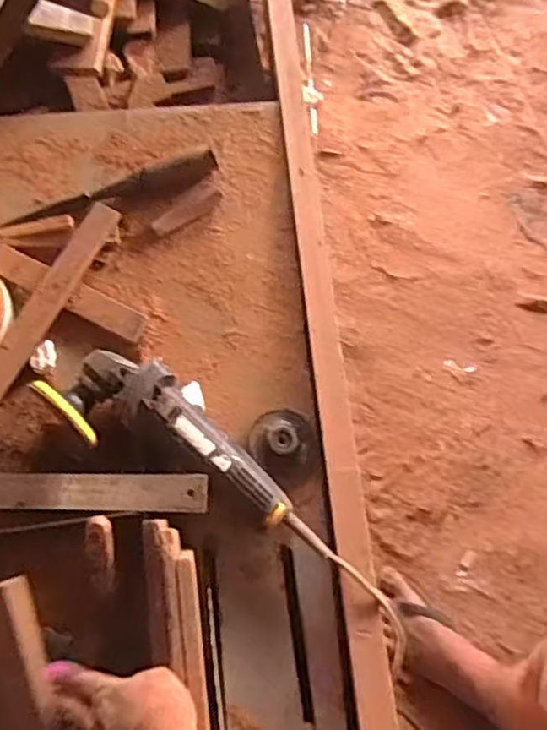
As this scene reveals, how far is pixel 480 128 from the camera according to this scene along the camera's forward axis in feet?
5.465

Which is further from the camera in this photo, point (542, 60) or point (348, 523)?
point (542, 60)

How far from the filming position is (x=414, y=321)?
1.454 metres

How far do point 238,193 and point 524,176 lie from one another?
41.14 inches

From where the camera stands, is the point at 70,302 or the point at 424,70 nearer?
the point at 70,302

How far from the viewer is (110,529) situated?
2.283ft

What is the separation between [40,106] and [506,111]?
4.101 ft

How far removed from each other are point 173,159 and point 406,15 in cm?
126.2

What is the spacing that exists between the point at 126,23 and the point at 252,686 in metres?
0.932

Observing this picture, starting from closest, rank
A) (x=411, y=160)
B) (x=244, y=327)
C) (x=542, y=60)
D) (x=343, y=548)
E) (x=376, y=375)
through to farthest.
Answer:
(x=343, y=548) → (x=244, y=327) → (x=376, y=375) → (x=411, y=160) → (x=542, y=60)

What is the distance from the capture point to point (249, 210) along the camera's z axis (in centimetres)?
86.2

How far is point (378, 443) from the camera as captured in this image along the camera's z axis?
1.353 m

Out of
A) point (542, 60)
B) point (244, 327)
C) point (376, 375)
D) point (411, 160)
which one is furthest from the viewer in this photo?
point (542, 60)

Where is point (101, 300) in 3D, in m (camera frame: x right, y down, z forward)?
(-0.211, -0.080, 0.800)

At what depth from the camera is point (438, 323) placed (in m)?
1.462

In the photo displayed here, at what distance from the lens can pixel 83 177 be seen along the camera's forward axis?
0.864m

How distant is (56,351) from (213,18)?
2.256 ft

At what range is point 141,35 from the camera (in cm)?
101.1

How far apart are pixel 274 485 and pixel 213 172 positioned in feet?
1.348

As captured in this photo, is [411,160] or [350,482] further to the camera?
[411,160]

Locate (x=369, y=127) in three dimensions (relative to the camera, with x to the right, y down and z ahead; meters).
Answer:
(0.241, -0.598, 1.619)

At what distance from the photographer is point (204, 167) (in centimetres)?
84.8

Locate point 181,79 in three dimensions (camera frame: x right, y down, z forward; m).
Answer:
(-0.148, -0.461, 1.014)
